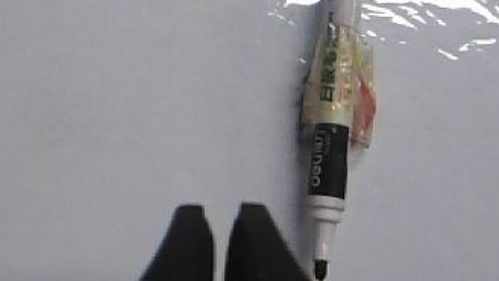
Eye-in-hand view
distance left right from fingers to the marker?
4.9 cm to the right
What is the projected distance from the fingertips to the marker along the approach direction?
18.0 cm
